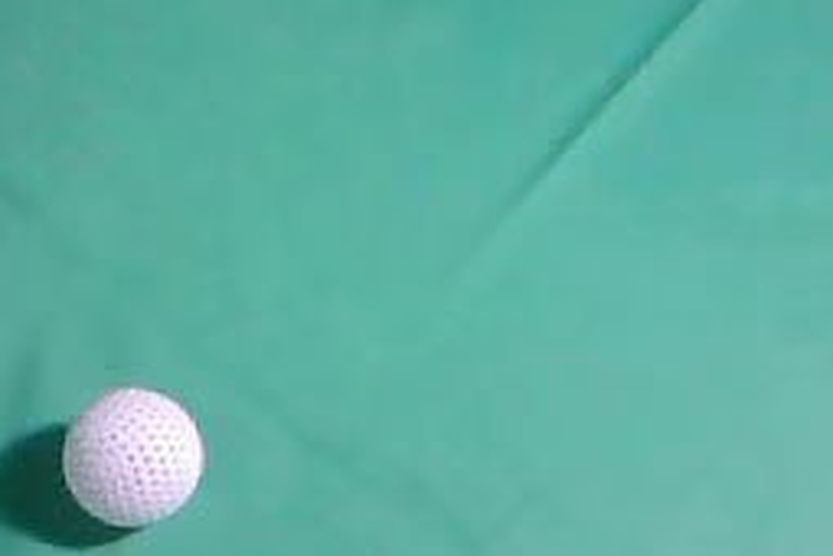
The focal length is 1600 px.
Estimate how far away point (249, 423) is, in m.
0.504
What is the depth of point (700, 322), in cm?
53.3
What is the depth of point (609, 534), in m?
0.494
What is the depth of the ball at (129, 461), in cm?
45.7
